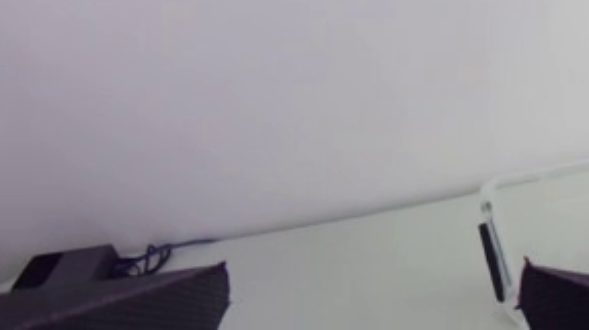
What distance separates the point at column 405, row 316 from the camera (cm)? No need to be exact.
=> about 55 cm
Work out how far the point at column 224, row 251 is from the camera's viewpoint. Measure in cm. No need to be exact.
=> about 81 cm
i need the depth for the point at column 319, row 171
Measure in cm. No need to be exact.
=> about 74 cm
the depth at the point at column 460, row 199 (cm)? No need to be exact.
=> about 72 cm
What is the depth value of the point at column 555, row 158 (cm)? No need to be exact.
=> about 68 cm
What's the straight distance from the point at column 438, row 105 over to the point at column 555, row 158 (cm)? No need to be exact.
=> about 23 cm
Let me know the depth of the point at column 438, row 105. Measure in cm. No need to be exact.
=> about 66 cm
